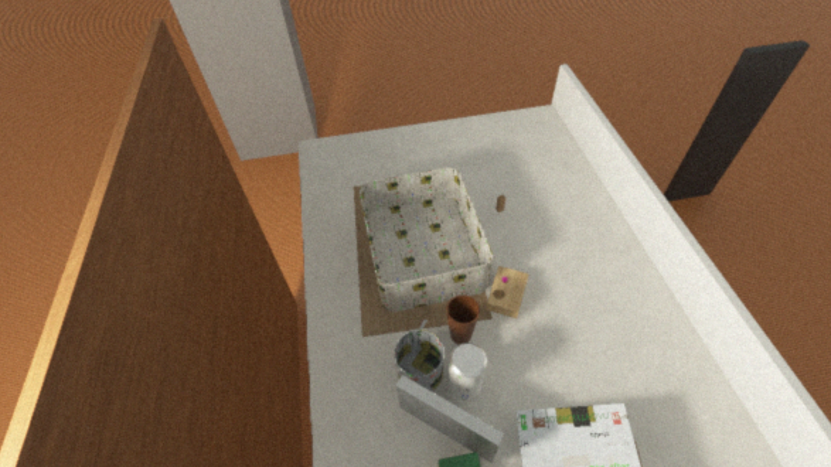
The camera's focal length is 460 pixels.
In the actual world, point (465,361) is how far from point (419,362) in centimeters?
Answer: 15 cm
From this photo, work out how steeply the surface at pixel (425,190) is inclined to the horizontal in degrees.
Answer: 90°
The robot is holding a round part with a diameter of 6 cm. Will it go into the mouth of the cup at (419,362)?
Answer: yes
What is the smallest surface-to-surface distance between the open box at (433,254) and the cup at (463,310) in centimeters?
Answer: 6 cm
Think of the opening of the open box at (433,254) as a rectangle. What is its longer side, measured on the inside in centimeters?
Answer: 30 cm
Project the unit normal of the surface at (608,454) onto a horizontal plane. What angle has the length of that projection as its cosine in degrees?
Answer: 78°
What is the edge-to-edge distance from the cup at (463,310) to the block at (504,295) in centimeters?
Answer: 6 cm
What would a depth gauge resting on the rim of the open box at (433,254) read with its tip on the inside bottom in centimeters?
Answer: 11 cm
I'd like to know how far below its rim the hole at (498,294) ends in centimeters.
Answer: 2 cm
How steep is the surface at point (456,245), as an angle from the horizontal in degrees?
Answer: 0°
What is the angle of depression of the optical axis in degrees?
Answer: 51°
